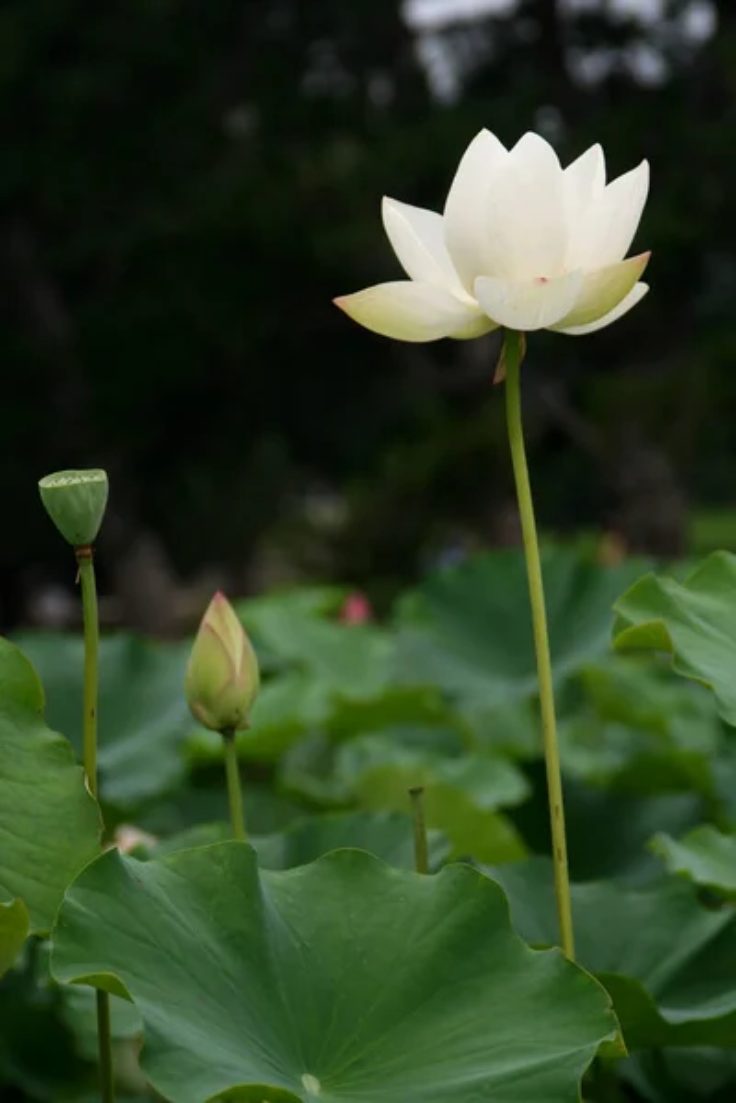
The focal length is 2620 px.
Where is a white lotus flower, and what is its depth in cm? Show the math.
Location: (512, 249)
Opposite edges: (335, 300), (641, 208)
Apparent span = sqrt((641 - 335)^2 + (300 - 208)^2) = 320 px
Actual span: about 21.1 cm
Distance = focal length * actual span / apparent span = 2620 * 21.1 / 320 = 172.8 cm
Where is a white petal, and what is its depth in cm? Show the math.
Location: (471, 204)
Opposite edges: (466, 287), (484, 131)
Apparent span = sqrt((484 - 466)^2 + (287 - 131)^2) = 157 px
Actual span: about 10.4 cm
Distance = focal length * actual span / apparent span = 2620 * 10.4 / 157 = 173.6 cm
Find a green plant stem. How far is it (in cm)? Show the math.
Location: (543, 649)
Opposite edges: (510, 335), (571, 958)
Apparent span = sqrt((571 - 510)^2 + (958 - 335)^2) = 626 px
Actual span: about 41.1 cm
Distance = focal length * actual span / apparent span = 2620 * 41.1 / 626 = 172.0 cm
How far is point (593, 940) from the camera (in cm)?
197.6
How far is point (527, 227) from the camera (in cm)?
172.2
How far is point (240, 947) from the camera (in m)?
1.682
